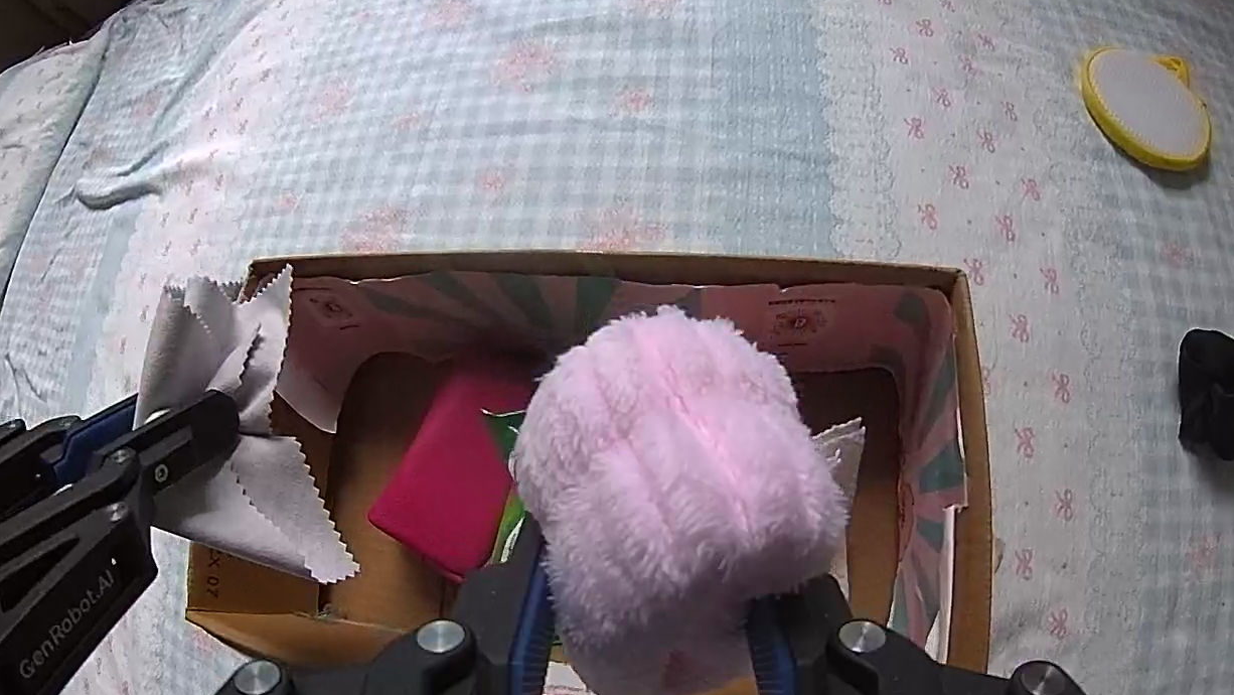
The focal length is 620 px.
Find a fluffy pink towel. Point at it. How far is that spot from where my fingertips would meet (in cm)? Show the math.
Where the fingertips would meet: pixel (649, 535), depth ≈ 12.9 cm
Fluffy pink towel: pixel (679, 491), depth ≈ 8.9 cm
Ahead = object depth − fingertip depth = 8.9 − 12.9 = -4.0 cm
Right of the fingertips ≈ 0.4 cm
Down from the fingertips ≈ -1.8 cm
Distance = √(ahead² + right² + down²) = √((-4.0)² + 0.4² + (-1.8)²) = 4.4 cm
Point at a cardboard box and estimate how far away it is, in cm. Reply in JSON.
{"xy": [271, 613], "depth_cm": 24.9}
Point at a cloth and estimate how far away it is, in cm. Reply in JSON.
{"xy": [802, 44], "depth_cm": 35.9}
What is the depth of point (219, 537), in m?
0.14
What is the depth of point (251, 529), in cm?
14.7
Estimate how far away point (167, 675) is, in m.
0.30
